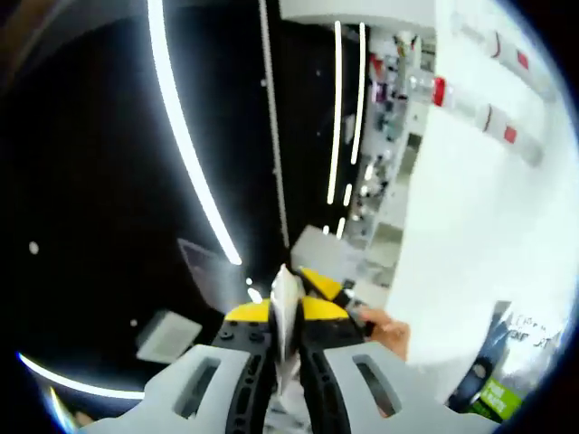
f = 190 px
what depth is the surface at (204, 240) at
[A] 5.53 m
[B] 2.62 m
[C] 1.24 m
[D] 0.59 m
B
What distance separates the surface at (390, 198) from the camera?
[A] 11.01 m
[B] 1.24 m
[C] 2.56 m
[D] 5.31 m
C
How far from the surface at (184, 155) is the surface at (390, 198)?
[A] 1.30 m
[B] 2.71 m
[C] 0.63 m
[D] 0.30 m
B
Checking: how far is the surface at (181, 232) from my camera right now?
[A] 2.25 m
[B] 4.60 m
A
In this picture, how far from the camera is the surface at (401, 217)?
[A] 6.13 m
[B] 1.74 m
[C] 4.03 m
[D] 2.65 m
D
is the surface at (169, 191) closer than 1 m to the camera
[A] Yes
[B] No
B
